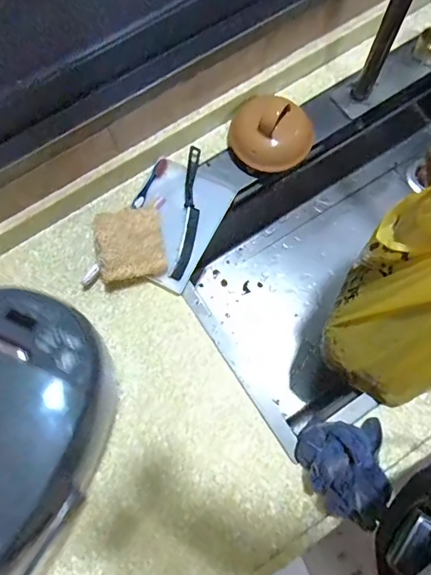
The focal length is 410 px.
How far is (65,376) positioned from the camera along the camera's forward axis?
41.0 cm

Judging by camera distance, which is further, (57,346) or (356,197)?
(356,197)

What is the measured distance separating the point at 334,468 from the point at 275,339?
1.078ft

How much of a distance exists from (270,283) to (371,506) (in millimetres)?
443

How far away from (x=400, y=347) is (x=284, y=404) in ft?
1.12

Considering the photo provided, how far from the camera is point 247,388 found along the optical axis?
0.58m

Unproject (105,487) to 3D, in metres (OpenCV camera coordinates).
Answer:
(-0.146, 0.266, 0.541)

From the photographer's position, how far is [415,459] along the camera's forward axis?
53.0 centimetres

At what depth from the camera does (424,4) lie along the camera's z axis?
28.47 inches

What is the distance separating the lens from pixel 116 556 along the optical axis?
0.52 metres

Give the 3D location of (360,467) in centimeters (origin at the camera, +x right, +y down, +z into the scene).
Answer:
(17.7, 22.0, 49.5)

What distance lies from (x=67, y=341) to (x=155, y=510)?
27.5 cm

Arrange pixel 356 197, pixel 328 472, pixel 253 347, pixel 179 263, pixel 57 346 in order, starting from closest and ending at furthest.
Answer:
pixel 57 346, pixel 328 472, pixel 179 263, pixel 253 347, pixel 356 197

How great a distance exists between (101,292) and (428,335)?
0.44m

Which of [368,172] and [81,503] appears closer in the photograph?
[81,503]

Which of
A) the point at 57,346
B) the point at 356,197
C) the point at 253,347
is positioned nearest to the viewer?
the point at 57,346

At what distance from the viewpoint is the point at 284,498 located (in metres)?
0.53

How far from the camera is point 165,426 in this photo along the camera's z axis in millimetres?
559

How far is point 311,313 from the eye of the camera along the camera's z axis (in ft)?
2.67

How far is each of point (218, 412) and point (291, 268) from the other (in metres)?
0.38

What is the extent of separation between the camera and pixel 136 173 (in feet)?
2.18

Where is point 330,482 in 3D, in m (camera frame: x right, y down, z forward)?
(0.141, 0.240, 0.501)

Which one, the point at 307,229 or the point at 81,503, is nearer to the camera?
the point at 81,503
